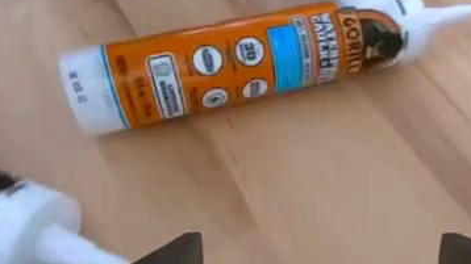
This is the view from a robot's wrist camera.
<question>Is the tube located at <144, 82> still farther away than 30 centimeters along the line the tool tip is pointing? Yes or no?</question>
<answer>No</answer>
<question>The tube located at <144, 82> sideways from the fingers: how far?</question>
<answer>8.7 centimeters left</answer>
